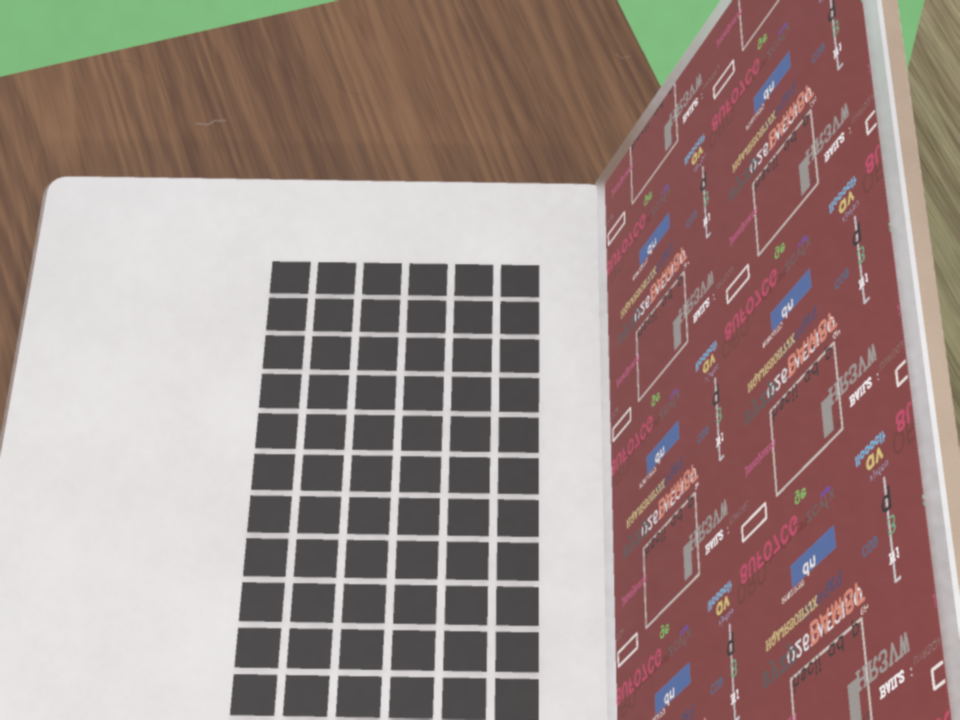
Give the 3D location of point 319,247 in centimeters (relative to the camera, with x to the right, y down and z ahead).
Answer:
(-6.7, -4.7, 87.4)

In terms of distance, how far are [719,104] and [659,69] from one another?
136.2cm

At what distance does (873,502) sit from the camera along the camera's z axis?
1.970 feet

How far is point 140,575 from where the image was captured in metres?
0.783

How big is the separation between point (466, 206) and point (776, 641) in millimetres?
307

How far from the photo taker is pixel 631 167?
33.71 inches

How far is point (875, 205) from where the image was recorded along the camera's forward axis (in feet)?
2.106

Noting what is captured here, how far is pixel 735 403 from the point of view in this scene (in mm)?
706

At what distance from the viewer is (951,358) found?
3.990 feet

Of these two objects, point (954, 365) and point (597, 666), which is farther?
point (954, 365)

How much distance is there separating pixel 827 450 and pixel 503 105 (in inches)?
13.65

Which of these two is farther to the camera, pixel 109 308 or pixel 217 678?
pixel 109 308

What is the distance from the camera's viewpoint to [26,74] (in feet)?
3.106

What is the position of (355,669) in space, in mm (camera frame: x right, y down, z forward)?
(-45, 113, 761)

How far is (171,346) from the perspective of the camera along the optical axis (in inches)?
33.23

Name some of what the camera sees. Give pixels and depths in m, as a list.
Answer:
- laptop (505, 424): 0.821 m

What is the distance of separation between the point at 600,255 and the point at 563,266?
16 millimetres

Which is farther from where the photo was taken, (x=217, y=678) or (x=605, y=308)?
(x=605, y=308)
